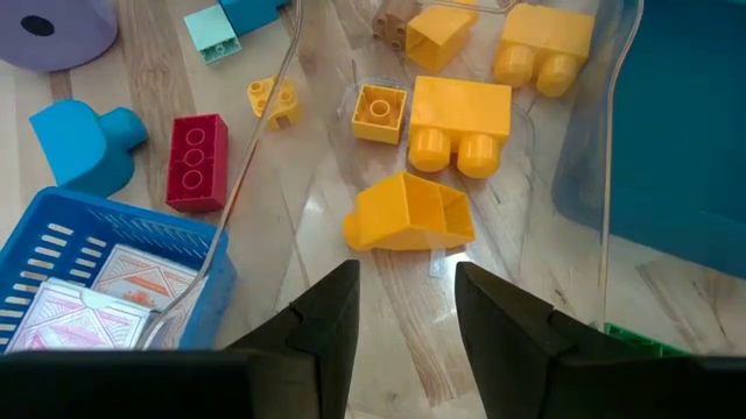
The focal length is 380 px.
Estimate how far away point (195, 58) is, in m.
0.310
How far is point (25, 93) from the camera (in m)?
0.302
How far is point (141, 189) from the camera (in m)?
0.270
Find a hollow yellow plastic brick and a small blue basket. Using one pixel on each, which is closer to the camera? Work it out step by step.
Hollow yellow plastic brick: at (413, 215), depth ≈ 19.8 cm
Small blue basket: at (74, 225), depth ≈ 22.2 cm
Compare the depths: 19.8 < 22.2
Answer: hollow yellow plastic brick
